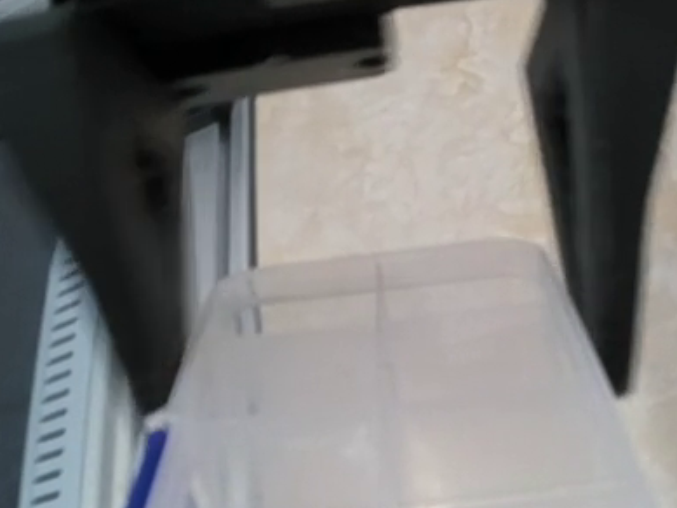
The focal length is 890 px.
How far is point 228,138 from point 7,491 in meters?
0.215

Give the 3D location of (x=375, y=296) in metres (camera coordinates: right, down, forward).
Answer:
(0.007, 0.008, 0.165)

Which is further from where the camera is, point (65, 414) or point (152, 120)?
point (65, 414)

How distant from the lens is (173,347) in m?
0.162

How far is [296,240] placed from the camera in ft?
1.347

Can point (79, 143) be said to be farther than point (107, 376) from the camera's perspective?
No

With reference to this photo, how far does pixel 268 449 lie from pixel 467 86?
0.310 m

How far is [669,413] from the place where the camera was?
0.927 feet

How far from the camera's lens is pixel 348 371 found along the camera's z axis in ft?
0.489

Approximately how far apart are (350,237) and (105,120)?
25.7cm

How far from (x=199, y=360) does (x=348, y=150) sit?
0.287 m

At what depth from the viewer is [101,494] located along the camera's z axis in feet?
1.243

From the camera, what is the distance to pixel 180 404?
0.139 metres

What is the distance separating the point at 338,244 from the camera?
39.7cm

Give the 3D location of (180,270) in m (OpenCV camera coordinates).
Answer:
(-0.031, 0.003, 0.173)

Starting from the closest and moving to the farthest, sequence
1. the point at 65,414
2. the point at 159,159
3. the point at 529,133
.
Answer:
the point at 159,159 → the point at 529,133 → the point at 65,414

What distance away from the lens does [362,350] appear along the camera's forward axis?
153 mm
